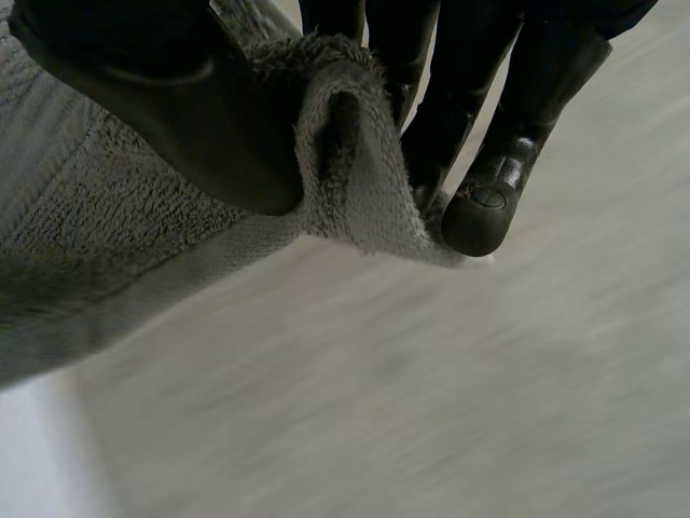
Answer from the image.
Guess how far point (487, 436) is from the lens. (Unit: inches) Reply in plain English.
Point (487, 436) appears at a camera distance of 19.0 in.

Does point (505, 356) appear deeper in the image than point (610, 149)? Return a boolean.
False

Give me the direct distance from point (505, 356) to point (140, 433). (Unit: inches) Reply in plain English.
Point (140, 433) lies at a distance from point (505, 356) of about 17.6 in.

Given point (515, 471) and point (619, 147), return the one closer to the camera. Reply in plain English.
Between point (515, 471) and point (619, 147), the lens is nearest to point (515, 471).

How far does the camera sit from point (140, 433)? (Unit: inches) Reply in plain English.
Point (140, 433) sits 19.8 in from the camera.

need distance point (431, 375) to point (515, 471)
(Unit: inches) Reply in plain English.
Measured point to point, point (431, 375) and point (515, 471) are 5.3 in apart.

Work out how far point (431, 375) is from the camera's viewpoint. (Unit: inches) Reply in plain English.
From where the picture was taken, point (431, 375) is about 19.9 in away.

